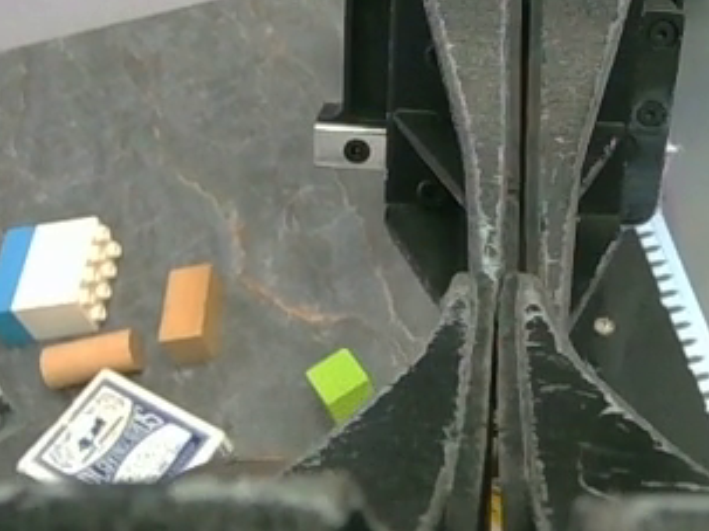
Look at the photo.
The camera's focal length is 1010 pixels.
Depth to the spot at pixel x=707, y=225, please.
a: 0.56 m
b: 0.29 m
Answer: a
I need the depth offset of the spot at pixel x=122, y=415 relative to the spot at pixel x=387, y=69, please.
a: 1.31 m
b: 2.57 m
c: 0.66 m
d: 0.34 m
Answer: d
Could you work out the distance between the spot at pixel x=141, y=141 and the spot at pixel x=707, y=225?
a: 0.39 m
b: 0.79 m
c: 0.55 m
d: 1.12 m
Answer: a
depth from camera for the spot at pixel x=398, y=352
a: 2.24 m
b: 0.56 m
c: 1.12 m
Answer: b
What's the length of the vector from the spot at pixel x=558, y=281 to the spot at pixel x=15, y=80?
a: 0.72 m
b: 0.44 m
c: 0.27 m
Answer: a
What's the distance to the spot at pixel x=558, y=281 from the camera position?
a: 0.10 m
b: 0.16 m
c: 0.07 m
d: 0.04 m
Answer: b
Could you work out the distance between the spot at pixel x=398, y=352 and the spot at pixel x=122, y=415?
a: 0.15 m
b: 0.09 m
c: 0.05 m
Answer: a
